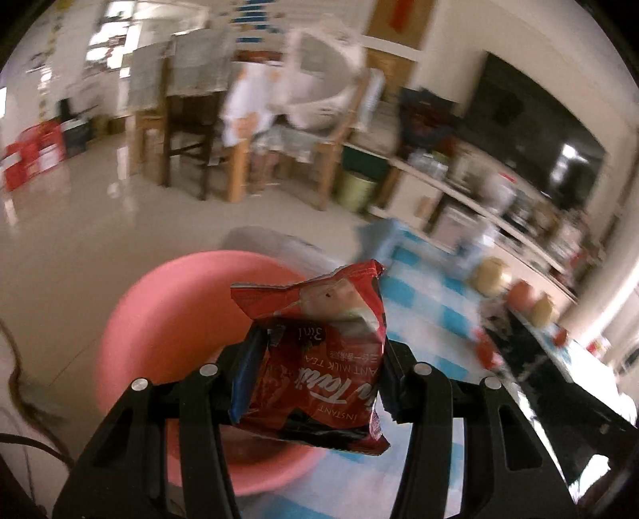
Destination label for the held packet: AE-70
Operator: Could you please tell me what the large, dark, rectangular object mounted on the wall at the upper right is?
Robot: A television
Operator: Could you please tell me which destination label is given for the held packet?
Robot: The destination label given for the held packet is AE-70.
Operator: How far away does the pink bin at x=168, y=319 sit from the point where this was shot? (in inches) Roughly is fine. Format: JSON
Robot: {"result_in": 9}
Operator: How far is the red instant milk tea packet at x=320, y=351 from where the picture was taken? (in inches) Roughly is fine. Format: JSON
Robot: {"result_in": 4}
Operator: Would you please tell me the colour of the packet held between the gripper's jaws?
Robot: The packet is mainly red.
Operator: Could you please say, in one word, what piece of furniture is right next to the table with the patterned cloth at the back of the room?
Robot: Chair
